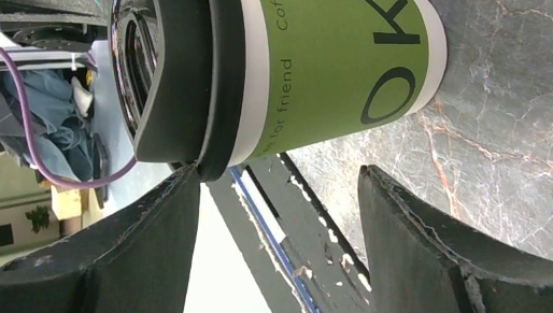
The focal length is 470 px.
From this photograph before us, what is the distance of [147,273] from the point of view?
3.70 inches

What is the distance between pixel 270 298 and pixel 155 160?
24.0 centimetres

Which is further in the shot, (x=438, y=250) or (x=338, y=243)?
(x=338, y=243)

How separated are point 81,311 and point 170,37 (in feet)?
0.276

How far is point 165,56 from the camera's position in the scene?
0.421 ft

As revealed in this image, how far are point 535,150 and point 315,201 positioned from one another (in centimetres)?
15.2

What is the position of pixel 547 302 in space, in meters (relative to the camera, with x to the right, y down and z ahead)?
(0.026, 0.014, 0.045)

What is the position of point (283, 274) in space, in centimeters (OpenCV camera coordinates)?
(0.5, 8.5, 34.1)

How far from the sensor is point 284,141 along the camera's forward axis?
0.162 metres

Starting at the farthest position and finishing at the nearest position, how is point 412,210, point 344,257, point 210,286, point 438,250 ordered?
point 210,286 → point 344,257 → point 412,210 → point 438,250

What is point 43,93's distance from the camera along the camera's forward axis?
83.1 cm

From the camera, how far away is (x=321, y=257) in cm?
30.3

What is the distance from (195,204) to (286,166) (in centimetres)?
18.6

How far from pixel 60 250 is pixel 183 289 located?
51 millimetres

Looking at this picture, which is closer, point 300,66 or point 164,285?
point 164,285

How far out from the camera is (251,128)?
0.145 meters

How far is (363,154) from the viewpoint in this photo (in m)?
0.254

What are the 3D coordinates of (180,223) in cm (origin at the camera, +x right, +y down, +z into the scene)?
(-2.5, 1.7, 12.1)

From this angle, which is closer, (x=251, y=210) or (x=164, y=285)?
(x=164, y=285)

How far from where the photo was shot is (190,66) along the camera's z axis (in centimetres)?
13.2

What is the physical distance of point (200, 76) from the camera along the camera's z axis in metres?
0.134

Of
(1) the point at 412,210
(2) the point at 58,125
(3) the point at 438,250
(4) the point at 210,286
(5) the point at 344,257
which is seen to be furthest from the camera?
(2) the point at 58,125

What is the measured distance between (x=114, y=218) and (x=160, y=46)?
54 mm
